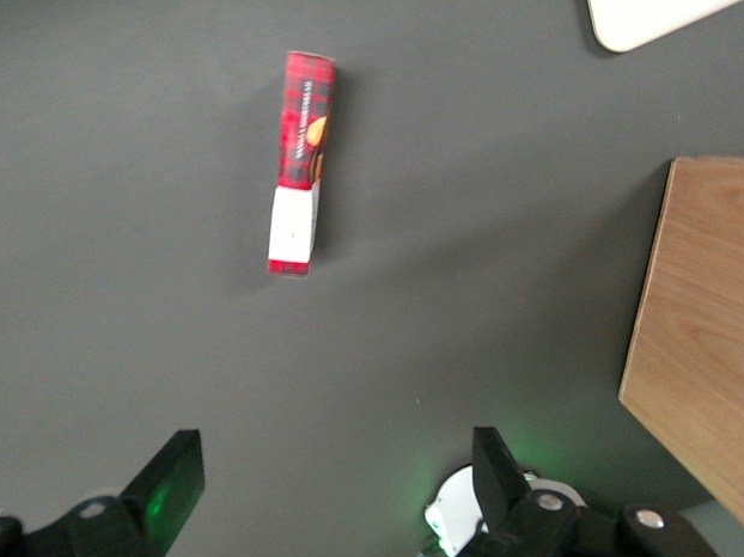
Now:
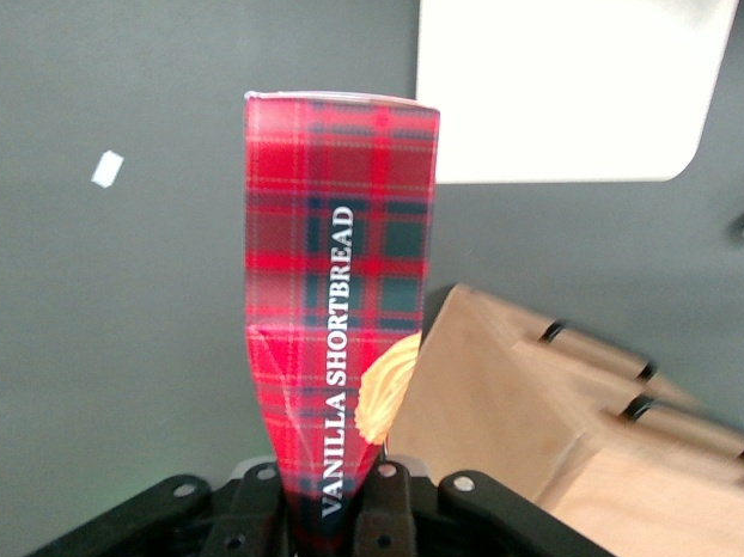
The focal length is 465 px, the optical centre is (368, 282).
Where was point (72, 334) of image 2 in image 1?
[317, 337]
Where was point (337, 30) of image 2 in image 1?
out of view
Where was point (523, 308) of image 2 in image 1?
out of view
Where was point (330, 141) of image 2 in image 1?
moved
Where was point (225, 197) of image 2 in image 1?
[418, 154]
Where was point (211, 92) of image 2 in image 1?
[378, 55]
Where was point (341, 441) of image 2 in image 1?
moved
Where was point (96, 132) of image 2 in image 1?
hidden
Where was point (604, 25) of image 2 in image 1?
out of view
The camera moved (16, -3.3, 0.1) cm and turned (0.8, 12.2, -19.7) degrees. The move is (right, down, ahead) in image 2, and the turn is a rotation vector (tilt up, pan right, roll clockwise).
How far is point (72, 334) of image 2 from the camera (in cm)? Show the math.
Match in image 1: (317, 337)
Lens distortion: small
Without the rotation = (317, 337) rotated by (-0.8, -12.2, 19.7) degrees = (197, 307)
Shift in x = 197 − 72 = 125 px
Pixels from centre = 197 − 368 = -171 px
Depth = (focal length × move right − pixels from centre × move ahead) ÷ shift = (465 × 16 − (-171) × 0.1) ÷ 125 = (7440 − (-17.1)) ÷ 125 = 7457.1 ÷ 125 = 59.7 cm
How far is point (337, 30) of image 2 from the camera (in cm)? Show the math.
Match in image 1: out of view, so can't triangulate
Depth by eye ≈ 50.4 cm
